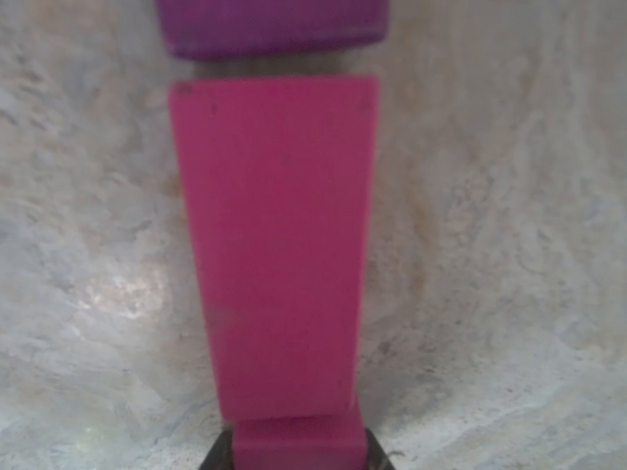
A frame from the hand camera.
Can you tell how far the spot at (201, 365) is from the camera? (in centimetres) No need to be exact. 8 centimetres
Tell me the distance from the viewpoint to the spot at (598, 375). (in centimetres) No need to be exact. 10 centimetres
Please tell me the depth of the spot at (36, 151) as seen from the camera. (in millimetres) 59 millimetres
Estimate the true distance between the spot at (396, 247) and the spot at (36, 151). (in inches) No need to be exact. 3 inches
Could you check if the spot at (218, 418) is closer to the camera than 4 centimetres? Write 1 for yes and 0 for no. 0
